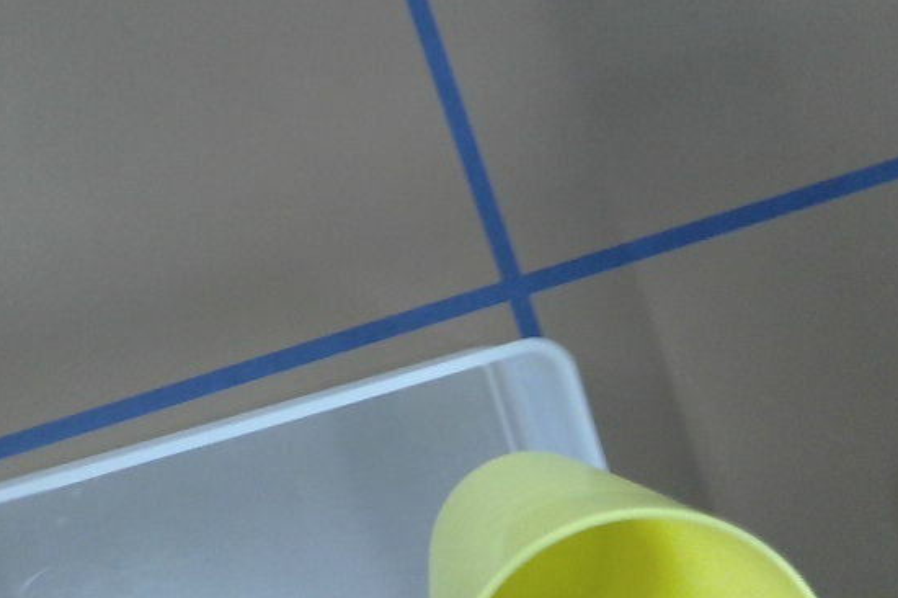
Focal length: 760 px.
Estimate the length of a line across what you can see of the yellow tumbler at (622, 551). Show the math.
Real span: about 8.8 cm
Edge pixels: (430, 551), (776, 551)
Apparent span = 776 - 430 = 346 px
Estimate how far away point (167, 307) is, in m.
0.355
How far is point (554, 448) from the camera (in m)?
0.354
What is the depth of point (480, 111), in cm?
36.1
